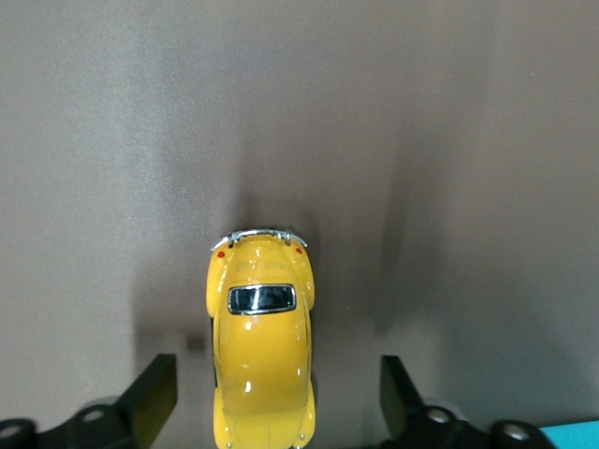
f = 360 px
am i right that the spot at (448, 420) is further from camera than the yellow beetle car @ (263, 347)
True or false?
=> False
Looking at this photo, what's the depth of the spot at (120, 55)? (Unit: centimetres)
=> Around 14.3 centimetres
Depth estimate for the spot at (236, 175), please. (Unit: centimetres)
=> Around 15.9 centimetres
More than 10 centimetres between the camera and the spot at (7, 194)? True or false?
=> True
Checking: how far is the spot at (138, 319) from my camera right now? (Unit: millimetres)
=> Around 165 millimetres
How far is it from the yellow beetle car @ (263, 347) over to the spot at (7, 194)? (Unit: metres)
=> Around 0.121 metres
